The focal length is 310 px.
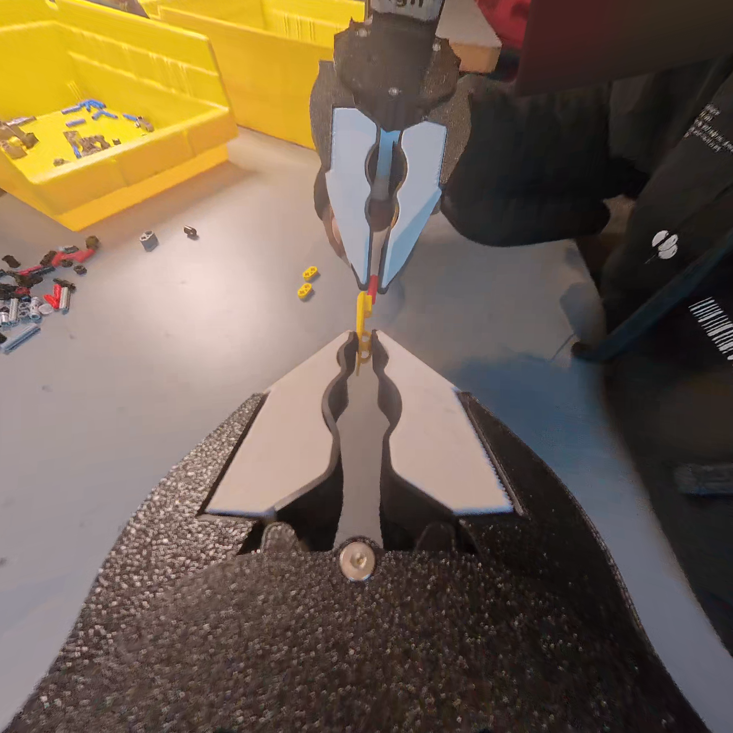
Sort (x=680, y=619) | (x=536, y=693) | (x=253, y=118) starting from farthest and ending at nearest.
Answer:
(x=253, y=118)
(x=680, y=619)
(x=536, y=693)

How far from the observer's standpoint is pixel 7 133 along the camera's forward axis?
0.349 meters

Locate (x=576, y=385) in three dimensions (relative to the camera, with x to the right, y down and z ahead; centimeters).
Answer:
(15.1, 1.4, 22.2)

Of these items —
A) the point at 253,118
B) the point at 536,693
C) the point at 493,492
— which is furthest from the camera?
the point at 253,118

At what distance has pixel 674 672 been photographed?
0.454 ft

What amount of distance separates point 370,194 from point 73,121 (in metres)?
0.482

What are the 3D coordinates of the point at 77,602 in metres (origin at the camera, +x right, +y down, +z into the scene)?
(-0.132, 0.108, 0.140)

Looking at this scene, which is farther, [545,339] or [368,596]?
[545,339]

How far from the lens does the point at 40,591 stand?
0.466ft

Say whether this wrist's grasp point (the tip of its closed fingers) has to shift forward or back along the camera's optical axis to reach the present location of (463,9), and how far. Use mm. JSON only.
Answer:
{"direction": "forward", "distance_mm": 494}

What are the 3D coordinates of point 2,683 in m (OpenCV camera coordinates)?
(-0.148, 0.129, 0.125)

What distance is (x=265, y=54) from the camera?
0.332m

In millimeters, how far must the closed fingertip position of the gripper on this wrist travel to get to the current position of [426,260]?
171

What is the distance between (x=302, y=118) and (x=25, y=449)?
0.415 m

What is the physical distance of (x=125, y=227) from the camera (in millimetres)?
292

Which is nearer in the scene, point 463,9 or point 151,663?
point 151,663

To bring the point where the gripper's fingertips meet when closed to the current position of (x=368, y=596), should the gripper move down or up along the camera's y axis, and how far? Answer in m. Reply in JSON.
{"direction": "down", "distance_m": 0.052}

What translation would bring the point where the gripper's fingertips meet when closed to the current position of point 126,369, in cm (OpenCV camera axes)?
(-16.2, 1.6, 5.6)

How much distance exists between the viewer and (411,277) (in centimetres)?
27.6

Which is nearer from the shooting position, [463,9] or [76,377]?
[76,377]

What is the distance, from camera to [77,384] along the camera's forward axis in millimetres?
200

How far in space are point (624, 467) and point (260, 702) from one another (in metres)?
0.230

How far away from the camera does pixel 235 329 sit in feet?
0.764

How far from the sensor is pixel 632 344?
20.4cm

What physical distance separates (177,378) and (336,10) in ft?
1.847

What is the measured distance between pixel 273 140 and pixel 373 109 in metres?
0.300

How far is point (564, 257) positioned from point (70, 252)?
449mm
